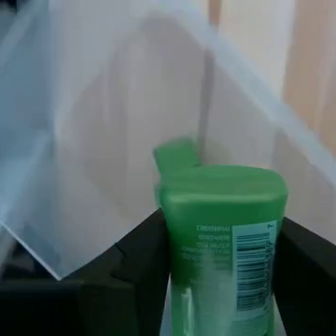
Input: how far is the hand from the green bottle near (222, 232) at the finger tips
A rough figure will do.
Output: 1 in from the fingertips.
